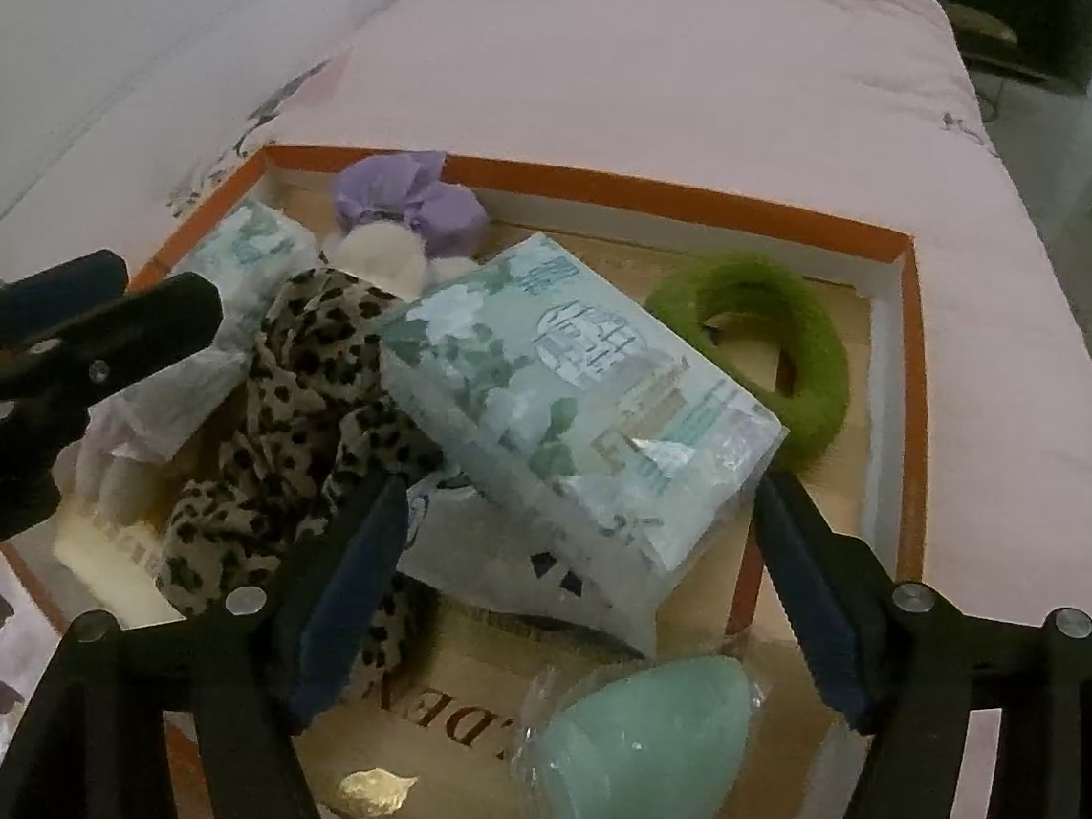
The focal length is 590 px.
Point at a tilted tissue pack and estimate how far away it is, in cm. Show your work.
Location: (578, 396)
Endpoints: (452, 281), (704, 533)
Size in the image = √((704 - 452)² + (533 - 281)²) = 356 px
Physical size ≈ 7.2 cm
Depth = focal length × physical size / size in the image = 590 × 7.2 / 356 = 11.9 cm
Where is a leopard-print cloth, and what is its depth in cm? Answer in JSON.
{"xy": [291, 396], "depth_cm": 13.5}
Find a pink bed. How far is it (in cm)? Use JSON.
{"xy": [692, 80], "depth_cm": 34.1}
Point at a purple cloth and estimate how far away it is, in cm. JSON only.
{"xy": [405, 205], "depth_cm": 20.4}
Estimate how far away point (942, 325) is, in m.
0.21
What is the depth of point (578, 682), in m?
0.13
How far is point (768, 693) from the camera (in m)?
0.12
